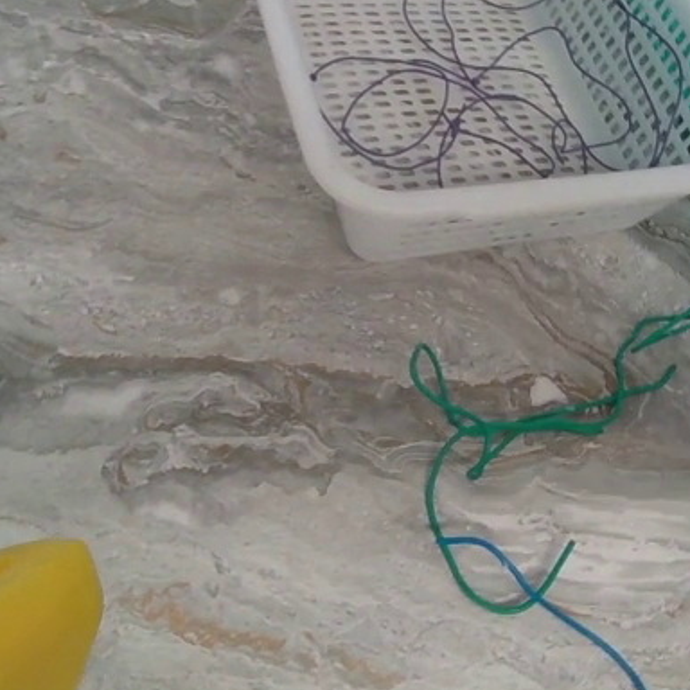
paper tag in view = NO
white perforated plastic basket (x, y) = (396, 214)
